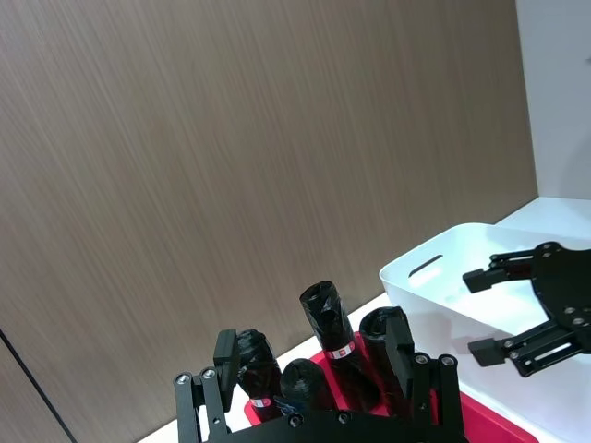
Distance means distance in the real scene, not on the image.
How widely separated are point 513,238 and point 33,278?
24.84 inches

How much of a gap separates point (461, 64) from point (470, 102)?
7.7 centimetres

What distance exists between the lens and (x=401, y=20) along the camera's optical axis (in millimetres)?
618

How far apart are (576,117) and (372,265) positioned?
50.5cm

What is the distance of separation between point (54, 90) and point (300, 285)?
42.9 centimetres

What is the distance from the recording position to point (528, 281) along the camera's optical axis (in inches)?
20.40

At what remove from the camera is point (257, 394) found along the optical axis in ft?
1.187

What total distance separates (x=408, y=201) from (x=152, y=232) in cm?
45.0

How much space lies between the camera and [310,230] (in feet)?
1.950

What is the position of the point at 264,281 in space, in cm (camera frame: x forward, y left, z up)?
(56.7, 5.0, -10.3)

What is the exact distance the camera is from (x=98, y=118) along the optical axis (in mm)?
448

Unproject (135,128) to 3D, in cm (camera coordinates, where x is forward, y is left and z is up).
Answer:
(46.6, 20.8, 11.3)

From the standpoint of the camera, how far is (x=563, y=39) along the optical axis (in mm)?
688

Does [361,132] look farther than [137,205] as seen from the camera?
Yes

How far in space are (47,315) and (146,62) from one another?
339 mm

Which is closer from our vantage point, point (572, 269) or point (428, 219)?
point (572, 269)

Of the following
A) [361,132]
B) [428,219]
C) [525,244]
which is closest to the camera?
[525,244]

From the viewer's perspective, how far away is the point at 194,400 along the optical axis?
14.7cm

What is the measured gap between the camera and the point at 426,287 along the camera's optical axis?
1.818 feet

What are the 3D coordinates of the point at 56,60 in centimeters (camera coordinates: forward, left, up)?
(42.3, 28.2, 18.3)

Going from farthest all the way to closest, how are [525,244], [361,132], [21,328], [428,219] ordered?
1. [428,219]
2. [361,132]
3. [525,244]
4. [21,328]

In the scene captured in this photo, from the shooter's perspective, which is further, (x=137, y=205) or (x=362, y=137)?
(x=362, y=137)

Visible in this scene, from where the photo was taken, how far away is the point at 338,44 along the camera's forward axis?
575mm
